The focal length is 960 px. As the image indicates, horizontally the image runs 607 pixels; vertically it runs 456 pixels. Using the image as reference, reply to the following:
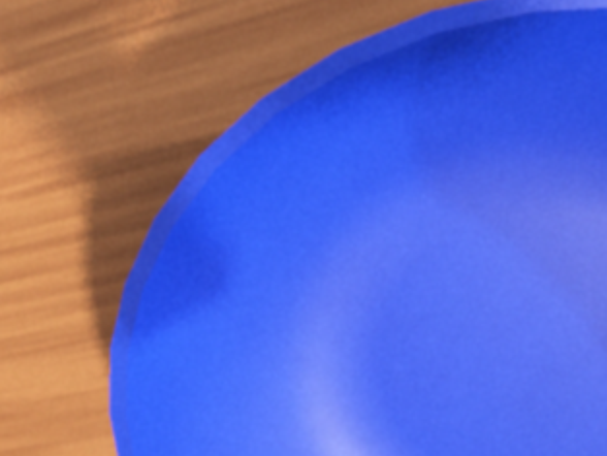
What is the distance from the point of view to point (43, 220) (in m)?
0.186

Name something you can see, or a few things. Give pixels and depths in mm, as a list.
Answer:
- bowl (538, 348): 178 mm

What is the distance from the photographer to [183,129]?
0.173 metres

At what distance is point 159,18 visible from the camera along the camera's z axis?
0.165 meters

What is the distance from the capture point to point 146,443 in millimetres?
169

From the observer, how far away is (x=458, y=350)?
7.10 inches

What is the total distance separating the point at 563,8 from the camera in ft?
0.408

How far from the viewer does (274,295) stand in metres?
0.174

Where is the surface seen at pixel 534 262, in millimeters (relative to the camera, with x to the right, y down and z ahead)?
(41, 6, 171)

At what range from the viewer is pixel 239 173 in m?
0.148
